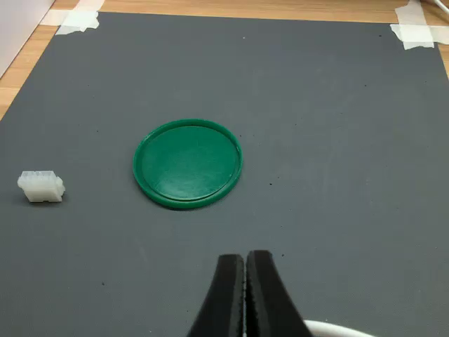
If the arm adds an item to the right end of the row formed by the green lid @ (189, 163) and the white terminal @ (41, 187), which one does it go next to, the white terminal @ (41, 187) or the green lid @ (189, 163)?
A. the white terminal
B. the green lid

B

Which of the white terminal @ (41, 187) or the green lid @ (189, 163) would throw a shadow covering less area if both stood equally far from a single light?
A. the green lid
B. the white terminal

B

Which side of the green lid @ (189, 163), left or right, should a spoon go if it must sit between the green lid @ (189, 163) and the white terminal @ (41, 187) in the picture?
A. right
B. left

B

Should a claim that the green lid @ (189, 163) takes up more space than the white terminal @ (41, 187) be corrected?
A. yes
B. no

B

